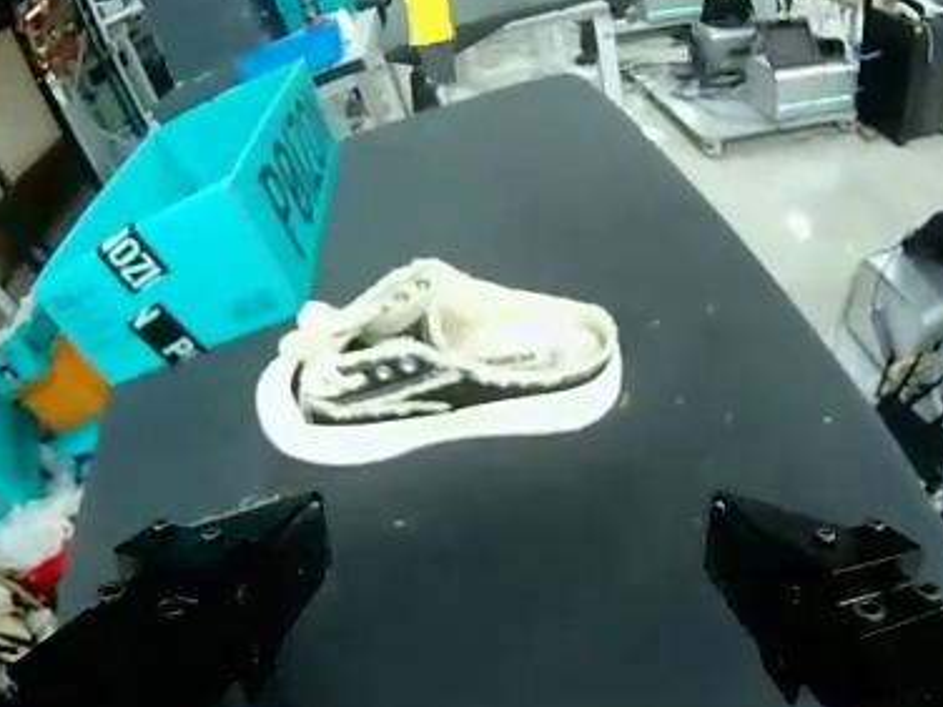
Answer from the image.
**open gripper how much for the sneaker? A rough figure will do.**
about 12 centimeters

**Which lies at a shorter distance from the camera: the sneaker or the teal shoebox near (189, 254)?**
the sneaker

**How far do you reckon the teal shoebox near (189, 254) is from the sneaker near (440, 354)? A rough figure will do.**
about 29 centimeters

